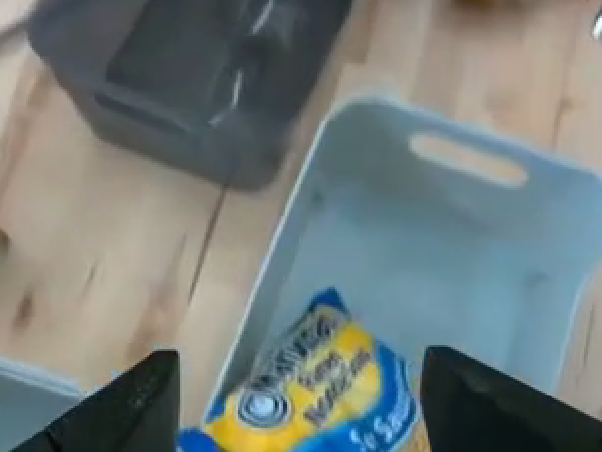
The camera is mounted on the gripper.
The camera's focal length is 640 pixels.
Which is nearest the camera out of the surface at [444, 104] and the surface at [282, 306]?
surface at [282, 306]
How far off is the surface at [412, 399] from whoever took this picture in m?
0.277
Tell me the distance between the surface at [345, 441] and the surface at [133, 268]. In m, please.
0.163
